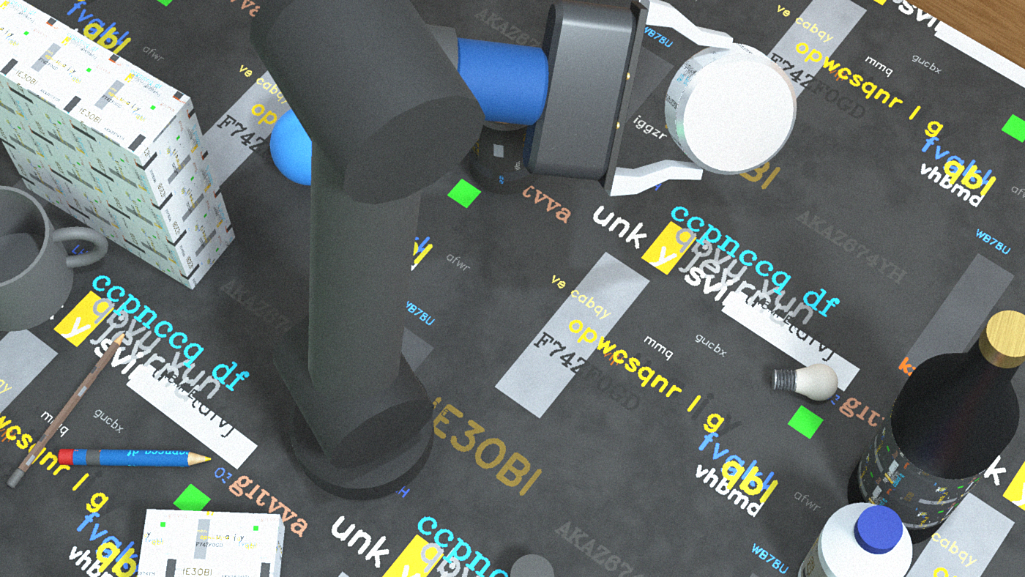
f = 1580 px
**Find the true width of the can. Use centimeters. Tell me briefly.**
Around 9 cm across.

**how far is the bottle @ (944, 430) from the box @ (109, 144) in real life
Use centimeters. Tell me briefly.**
Roughly 60 cm.

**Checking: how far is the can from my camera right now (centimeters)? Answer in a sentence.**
It's about 106 cm away.

